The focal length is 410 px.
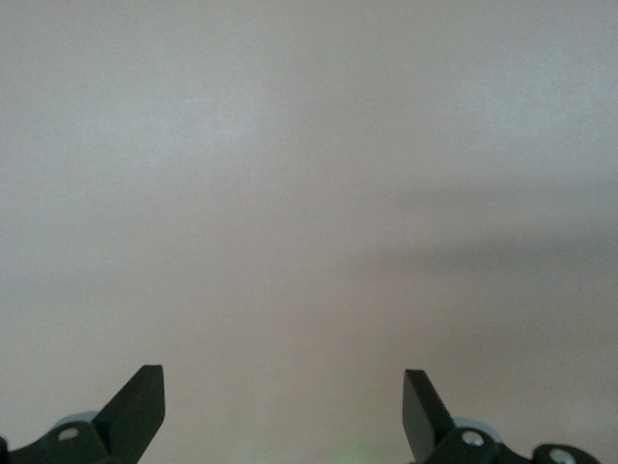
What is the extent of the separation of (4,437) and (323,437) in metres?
0.544

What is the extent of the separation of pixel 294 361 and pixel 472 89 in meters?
0.482

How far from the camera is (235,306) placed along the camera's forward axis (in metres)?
0.630

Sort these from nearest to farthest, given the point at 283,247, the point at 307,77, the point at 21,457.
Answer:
1. the point at 21,457
2. the point at 307,77
3. the point at 283,247

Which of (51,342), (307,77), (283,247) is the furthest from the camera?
(51,342)

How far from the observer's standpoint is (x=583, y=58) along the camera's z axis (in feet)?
1.807

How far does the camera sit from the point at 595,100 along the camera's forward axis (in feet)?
1.839

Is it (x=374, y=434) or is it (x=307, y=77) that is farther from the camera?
(x=374, y=434)

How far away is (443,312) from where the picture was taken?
0.623m

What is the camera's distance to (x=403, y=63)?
0.559 metres

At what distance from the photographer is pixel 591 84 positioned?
0.557 m

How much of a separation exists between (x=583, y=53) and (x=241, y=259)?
55.7cm

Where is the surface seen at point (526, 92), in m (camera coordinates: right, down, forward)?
(0.301, -0.192, 0.561)

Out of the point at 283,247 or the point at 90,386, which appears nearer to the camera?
the point at 283,247

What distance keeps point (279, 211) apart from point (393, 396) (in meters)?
0.350

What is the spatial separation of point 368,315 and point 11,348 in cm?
58.2

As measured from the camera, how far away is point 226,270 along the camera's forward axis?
2.034 feet

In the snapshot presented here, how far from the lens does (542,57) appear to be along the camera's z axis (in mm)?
552

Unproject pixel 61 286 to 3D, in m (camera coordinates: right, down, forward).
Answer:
(-0.388, 0.085, 0.632)

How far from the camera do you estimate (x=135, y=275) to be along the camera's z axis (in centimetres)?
62.6

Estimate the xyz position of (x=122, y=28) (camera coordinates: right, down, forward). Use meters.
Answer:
(-0.257, -0.280, 0.561)

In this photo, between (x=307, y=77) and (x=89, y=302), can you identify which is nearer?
(x=307, y=77)

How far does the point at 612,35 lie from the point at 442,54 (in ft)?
0.740
